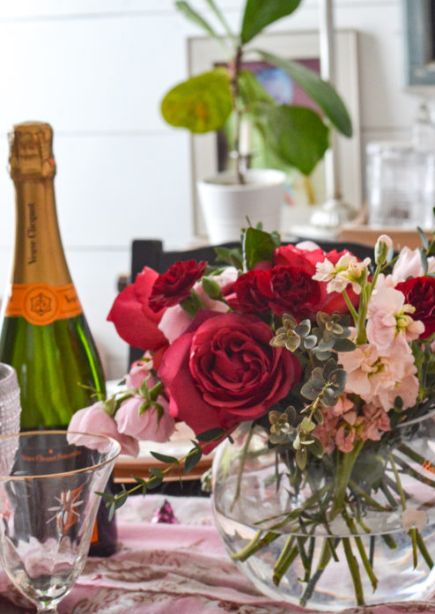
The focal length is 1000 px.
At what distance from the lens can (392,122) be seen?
2663mm

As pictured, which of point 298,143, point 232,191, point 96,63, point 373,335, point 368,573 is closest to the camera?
point 373,335

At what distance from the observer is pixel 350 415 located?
0.57 meters

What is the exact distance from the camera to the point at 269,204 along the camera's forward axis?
178 cm

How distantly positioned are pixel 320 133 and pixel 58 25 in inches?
45.0

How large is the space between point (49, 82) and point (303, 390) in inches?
100

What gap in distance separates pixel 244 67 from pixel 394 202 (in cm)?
78

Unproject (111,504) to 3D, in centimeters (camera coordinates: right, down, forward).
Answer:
(-6, 11, 56)

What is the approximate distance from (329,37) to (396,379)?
1.92m

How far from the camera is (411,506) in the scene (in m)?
0.62

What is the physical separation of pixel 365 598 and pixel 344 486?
0.29 ft

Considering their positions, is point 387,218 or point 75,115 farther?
point 75,115

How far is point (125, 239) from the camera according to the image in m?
2.95

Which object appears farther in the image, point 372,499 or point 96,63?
point 96,63

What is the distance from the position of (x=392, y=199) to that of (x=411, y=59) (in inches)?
23.6

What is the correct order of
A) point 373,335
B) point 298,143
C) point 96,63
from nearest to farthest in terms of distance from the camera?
point 373,335 → point 298,143 → point 96,63

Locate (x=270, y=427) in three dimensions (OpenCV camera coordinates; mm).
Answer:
(31, 71, 585)

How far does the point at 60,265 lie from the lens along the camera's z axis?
0.87 meters

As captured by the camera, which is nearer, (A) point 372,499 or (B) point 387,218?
(A) point 372,499

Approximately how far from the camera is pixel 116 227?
295cm

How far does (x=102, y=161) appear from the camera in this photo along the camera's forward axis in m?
2.92

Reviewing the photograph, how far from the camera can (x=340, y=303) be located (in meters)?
0.58

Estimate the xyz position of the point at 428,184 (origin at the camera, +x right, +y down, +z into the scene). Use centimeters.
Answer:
(44, -25, 207)
